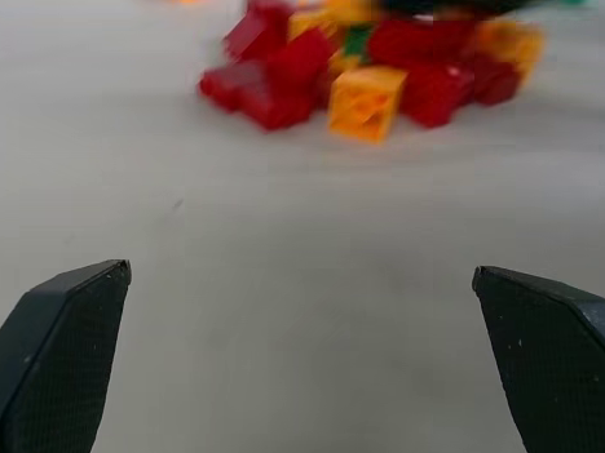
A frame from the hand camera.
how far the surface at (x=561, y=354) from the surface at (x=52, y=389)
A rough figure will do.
7 centimetres
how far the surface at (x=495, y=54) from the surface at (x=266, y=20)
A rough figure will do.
15 centimetres
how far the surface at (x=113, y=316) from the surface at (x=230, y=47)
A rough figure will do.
28 centimetres
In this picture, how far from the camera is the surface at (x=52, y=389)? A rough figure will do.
6 centimetres
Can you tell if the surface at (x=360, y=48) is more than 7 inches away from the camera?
yes
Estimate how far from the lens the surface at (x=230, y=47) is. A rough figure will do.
34 centimetres
